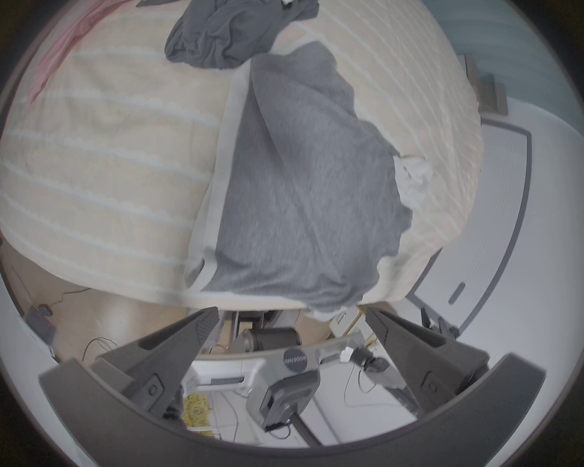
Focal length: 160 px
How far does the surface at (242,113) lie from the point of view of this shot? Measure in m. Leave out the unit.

0.182

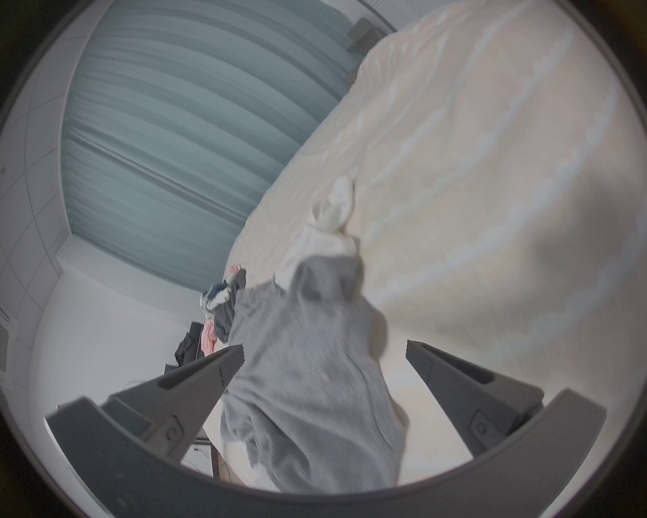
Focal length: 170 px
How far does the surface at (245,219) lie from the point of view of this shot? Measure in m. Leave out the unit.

1.550

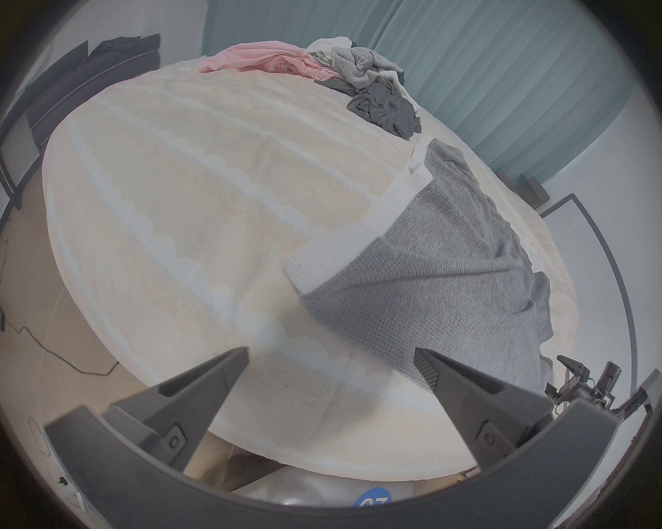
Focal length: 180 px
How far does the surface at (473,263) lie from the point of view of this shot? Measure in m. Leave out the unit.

0.181

